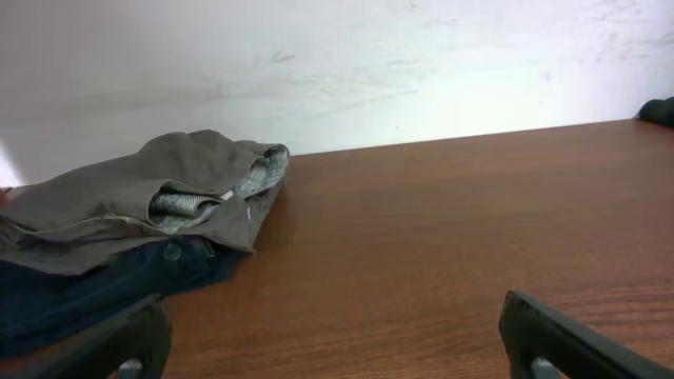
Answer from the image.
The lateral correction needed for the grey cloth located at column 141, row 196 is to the left.
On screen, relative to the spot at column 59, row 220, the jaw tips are lower.
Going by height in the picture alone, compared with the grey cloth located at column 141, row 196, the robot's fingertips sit lower.
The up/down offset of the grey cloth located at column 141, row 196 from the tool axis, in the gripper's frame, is 6.7 cm down.
